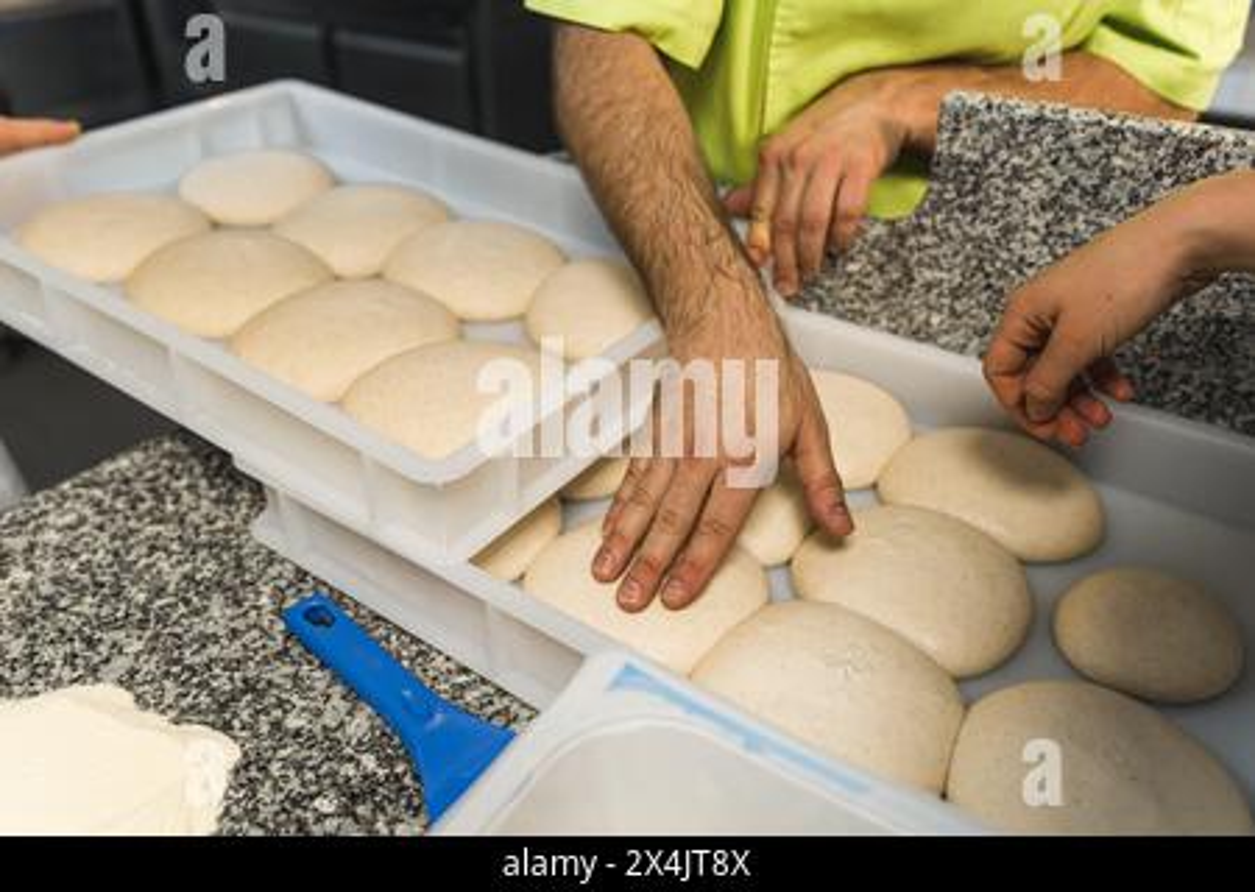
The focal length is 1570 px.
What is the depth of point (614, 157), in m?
1.061
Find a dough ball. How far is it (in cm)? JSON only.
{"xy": [840, 689], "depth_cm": 79.6}
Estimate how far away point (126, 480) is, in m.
0.953
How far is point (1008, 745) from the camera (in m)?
0.781
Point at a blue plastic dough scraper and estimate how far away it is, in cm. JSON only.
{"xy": [400, 703], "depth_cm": 79.4}
